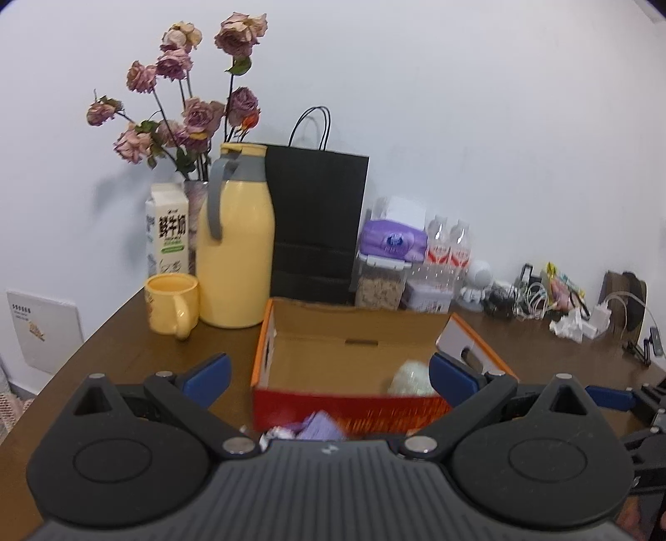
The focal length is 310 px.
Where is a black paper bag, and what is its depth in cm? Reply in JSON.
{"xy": [319, 225], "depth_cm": 62.8}
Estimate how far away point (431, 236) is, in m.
0.750
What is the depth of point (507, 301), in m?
0.761
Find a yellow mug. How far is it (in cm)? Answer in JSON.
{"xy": [172, 306], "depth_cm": 44.2}
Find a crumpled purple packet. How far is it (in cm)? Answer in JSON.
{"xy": [321, 427], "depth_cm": 24.8}
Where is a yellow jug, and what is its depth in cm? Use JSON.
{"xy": [235, 241], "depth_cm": 47.6}
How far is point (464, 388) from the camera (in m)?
0.106
